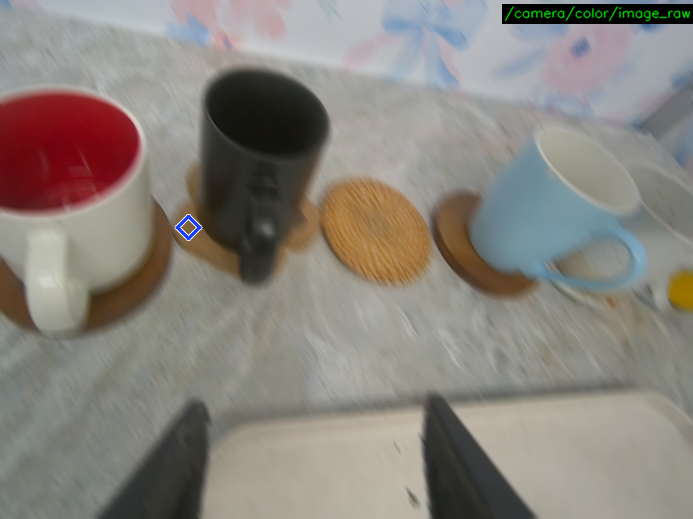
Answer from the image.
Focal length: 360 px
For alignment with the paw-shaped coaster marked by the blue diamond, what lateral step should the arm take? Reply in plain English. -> Measured sideways from the fingers, the position of the paw-shaped coaster marked by the blue diamond is 8.9 cm left.
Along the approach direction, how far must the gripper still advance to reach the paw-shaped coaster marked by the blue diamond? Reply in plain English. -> Ignoring sideways offset, the paw-shaped coaster marked by the blue diamond is ahead of the fingertips along the gripper's pointing direction by 17.8 cm.
